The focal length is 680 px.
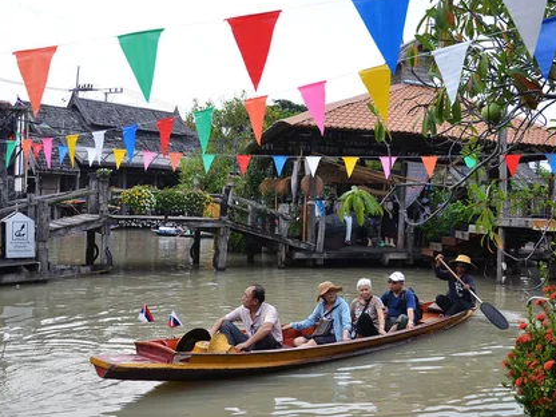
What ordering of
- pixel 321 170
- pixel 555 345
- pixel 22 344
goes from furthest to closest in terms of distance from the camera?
pixel 321 170 > pixel 22 344 > pixel 555 345

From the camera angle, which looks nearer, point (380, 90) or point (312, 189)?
point (380, 90)

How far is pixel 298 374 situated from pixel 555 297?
11.7ft

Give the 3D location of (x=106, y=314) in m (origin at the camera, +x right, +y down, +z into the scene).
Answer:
(-2.95, 1.83, 11.88)

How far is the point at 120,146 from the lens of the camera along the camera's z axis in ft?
110

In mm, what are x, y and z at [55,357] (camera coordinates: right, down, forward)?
(-2794, 1878, 8736)

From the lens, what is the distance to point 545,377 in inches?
161

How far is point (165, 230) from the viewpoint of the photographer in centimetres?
3068

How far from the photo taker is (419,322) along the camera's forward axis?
32.3ft

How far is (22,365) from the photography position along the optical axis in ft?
27.3

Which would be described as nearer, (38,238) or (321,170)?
(38,238)

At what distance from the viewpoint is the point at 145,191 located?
58.4 ft

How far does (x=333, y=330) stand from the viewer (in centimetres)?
847

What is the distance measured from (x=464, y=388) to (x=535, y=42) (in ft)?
15.2

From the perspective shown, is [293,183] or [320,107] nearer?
[320,107]

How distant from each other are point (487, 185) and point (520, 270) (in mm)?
14001

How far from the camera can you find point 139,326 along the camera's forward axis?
428 inches

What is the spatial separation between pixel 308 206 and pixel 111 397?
12190mm

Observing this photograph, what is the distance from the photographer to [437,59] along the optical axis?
15.8 feet

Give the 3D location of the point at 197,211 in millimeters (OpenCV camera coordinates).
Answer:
(-2163, 90, 18420)

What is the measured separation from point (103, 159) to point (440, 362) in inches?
998

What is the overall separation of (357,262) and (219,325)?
12505mm

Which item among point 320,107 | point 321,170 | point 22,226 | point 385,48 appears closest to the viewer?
point 385,48
